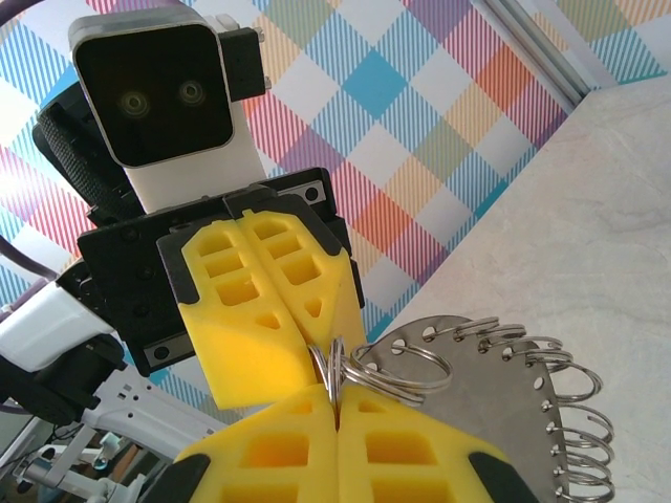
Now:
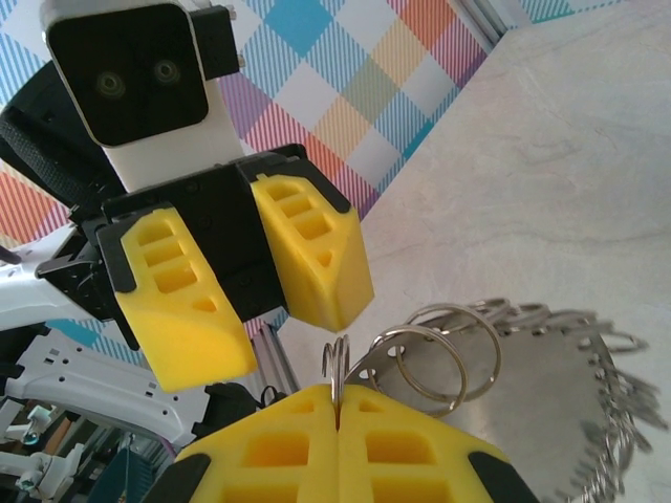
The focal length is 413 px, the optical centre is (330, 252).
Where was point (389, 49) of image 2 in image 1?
[463, 111]
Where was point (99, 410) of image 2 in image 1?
[159, 449]
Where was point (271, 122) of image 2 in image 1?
[342, 179]
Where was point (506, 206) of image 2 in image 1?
[586, 276]
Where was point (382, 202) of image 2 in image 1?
[450, 261]
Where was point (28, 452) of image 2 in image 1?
[97, 475]
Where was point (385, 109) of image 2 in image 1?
[457, 168]
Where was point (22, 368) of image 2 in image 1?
[98, 400]
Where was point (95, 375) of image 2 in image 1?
[158, 416]
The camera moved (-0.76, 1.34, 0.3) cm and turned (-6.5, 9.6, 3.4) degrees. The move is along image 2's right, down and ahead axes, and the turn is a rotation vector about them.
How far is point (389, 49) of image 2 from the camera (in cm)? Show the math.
Match in image 1: (463, 111)
Lens distortion: small
Corrected for the turn = (463, 111) rotated by (6.5, -9.6, -3.4) degrees = (384, 57)
Disparity in y = 57 − 49 = 8 px, too small to triangulate
Depth by eye ≈ 75.0 cm
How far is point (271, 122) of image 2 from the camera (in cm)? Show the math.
Match in image 1: (342, 179)
Lens distortion: small
Corrected for the turn = (342, 179) rotated by (6.5, -9.6, -3.4) degrees = (266, 130)
Disparity in y = 130 − 122 = 8 px, too small to triangulate
Depth by eye ≈ 71.7 cm
